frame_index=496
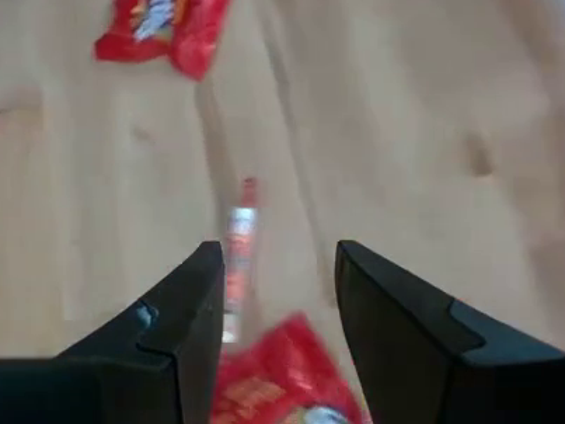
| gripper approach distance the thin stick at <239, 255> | 10 centimeters. |
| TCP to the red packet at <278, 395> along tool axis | 6 centimeters. |
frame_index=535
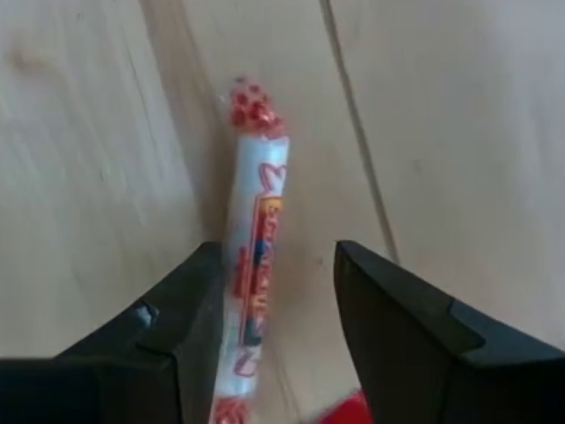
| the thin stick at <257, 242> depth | 11 centimeters. |
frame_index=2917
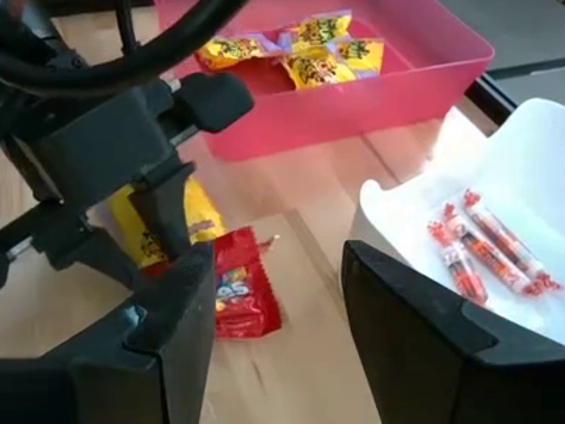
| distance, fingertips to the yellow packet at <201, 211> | 20 centimeters. |
